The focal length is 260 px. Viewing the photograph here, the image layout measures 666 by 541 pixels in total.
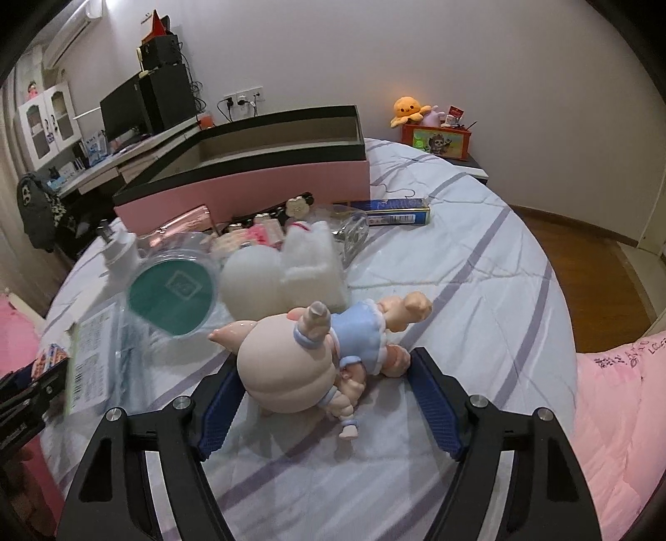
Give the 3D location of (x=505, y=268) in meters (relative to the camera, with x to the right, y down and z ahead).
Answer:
(0.128, -0.012, 0.153)

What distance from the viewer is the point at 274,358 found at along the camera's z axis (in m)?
0.08

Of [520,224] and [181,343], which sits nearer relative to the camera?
[181,343]

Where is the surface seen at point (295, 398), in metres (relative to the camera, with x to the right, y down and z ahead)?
(-0.012, 0.040, 0.085)

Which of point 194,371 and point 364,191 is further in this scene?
point 364,191

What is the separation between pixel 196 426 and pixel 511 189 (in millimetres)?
1832

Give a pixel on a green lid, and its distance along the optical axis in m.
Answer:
[175, 291], 0.122 m

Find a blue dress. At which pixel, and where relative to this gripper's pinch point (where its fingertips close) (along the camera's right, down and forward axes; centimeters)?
(359, 333), offset (1.1, -1.8, -3.3)

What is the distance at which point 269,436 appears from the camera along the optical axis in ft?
0.33

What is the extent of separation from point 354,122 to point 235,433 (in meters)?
0.41

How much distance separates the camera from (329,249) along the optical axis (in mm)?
119

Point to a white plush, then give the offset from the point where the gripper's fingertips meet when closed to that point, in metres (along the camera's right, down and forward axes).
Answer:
[287,266], offset (-0.020, -0.046, -0.010)

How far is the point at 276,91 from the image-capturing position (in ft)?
3.54

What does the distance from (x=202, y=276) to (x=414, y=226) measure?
15.7cm

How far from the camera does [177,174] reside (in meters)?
0.19

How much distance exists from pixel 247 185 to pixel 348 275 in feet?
0.39

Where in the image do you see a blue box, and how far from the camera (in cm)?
(391, 206), 19.4 cm

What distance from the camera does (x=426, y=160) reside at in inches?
10.95

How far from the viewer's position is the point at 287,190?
201 mm

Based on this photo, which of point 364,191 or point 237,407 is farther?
point 364,191

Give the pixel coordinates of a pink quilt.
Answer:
(615, 416)

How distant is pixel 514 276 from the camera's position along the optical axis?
14.7cm
